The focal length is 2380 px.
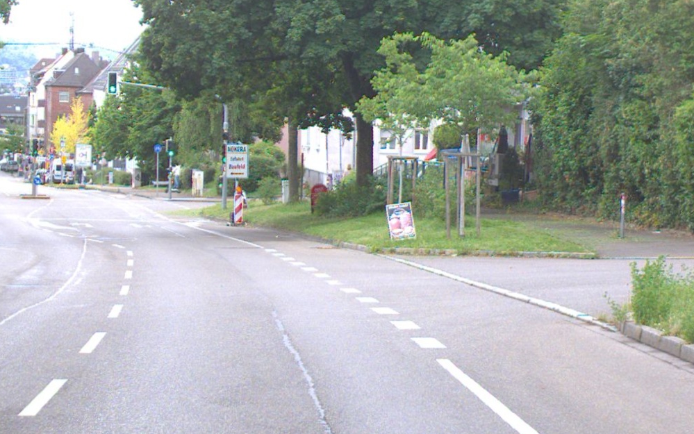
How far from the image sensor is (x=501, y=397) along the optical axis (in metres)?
17.6

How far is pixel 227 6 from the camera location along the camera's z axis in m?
71.1

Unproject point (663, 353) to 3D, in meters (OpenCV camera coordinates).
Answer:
(2.87, 1.23, 21.66)

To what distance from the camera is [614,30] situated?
198ft

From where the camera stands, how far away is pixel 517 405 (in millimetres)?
16913

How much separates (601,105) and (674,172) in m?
7.52

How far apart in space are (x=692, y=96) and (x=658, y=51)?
2430mm

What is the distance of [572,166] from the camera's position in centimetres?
6771

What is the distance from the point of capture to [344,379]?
19.3 metres

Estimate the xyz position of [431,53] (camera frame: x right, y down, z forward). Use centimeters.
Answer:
(226, -434, 6364)

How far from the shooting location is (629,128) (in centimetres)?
5945

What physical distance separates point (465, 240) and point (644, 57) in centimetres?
749

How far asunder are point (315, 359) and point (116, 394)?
12.6ft

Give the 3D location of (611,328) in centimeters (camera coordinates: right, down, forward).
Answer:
(278, 116, 2503)

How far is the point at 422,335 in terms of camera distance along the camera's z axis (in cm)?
2469

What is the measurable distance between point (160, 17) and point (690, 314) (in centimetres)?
5055

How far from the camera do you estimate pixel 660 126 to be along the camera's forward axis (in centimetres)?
5644

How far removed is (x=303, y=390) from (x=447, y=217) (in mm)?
40828
